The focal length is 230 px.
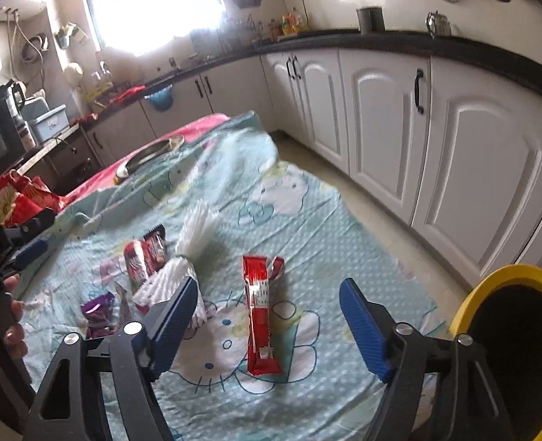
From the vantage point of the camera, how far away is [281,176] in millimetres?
306

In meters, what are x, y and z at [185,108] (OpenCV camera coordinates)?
(-0.551, -0.724, 1.311)

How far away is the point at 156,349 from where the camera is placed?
0.06 metres

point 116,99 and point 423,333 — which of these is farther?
point 116,99

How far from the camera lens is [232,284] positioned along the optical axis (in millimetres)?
208

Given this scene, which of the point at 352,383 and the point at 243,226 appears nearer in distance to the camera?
the point at 352,383

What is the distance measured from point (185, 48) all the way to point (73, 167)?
4.198ft

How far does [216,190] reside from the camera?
1.059 feet

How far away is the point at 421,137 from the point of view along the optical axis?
1.776 ft

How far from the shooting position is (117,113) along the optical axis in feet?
3.75

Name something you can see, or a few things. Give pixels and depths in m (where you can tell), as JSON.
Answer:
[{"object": "white crumpled wrapper", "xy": [179, 273]}, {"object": "yellow-rimmed bin", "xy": [513, 357]}, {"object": "light blue cartoon-print cloth", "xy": [289, 231], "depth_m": 0.240}, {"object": "purple foil wrapper", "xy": [97, 313], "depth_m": 0.174}, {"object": "red snack pack", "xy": [144, 257], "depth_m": 0.227}, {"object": "long red wrapper", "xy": [258, 314], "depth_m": 0.158}]

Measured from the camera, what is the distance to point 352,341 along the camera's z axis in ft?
0.48

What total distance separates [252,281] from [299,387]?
0.305ft

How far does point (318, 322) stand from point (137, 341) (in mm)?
137

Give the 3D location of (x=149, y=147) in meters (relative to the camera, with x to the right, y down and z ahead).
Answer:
(-0.335, -0.201, 0.558)

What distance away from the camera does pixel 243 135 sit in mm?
447

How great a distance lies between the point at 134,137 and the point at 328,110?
3.959 ft
